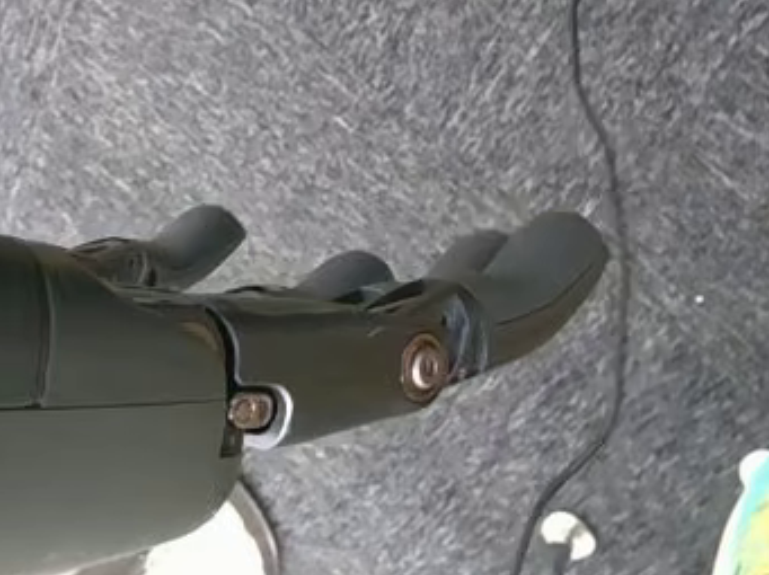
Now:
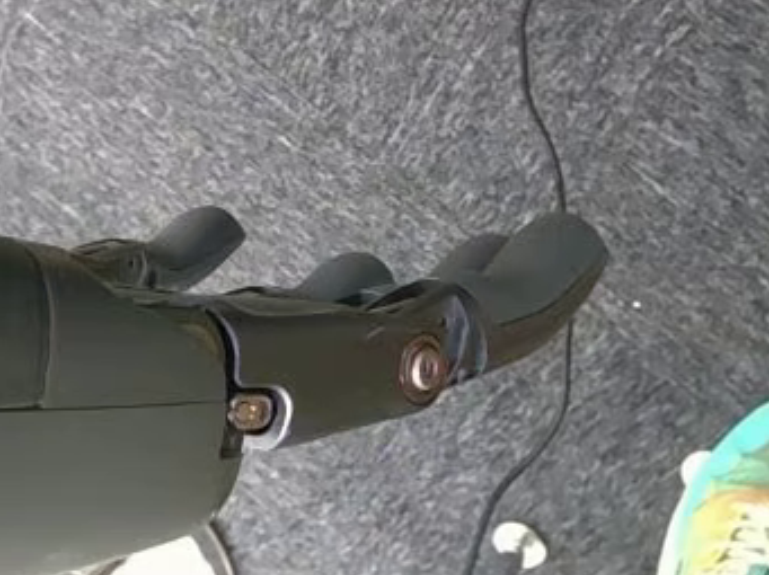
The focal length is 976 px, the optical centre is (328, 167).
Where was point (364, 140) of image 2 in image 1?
[422, 124]
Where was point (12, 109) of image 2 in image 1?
[67, 82]
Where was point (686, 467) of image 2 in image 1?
[745, 466]
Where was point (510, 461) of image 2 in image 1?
[562, 451]
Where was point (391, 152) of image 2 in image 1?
[449, 136]
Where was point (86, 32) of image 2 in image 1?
[143, 7]
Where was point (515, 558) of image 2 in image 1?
[563, 548]
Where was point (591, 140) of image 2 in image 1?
[659, 130]
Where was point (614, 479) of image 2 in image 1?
[668, 474]
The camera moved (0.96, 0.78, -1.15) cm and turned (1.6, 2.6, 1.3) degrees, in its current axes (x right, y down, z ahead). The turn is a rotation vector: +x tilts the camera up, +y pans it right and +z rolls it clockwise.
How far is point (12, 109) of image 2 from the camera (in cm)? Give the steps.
In image 1: (67, 82)
Lens distortion: small
With the camera's turn undone = (67, 82) rotated by (-1.6, -2.6, -1.3) degrees = (18, 115)
Disparity in x = 18 − 12 = 6 px, too small to triangulate
Estimated depth ≈ 100.6 cm
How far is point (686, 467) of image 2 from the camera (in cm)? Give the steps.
In image 1: (745, 466)
Lens distortion: small
With the camera's turn undone = (745, 466) rotated by (-1.6, -2.6, -1.3) degrees = (704, 481)
Disparity in x = 704 − 686 = 18 px
Pixels from centre = 704 − 328 = 376 px
Depth = (focal length × move right − pixels from centre × move ahead) / disparity = (976 × 0.96 − 376 × (-1.15)) / 18 = (936.96 − (-432.4)) / 18 = 1369.36 / 18 = 76.1 cm
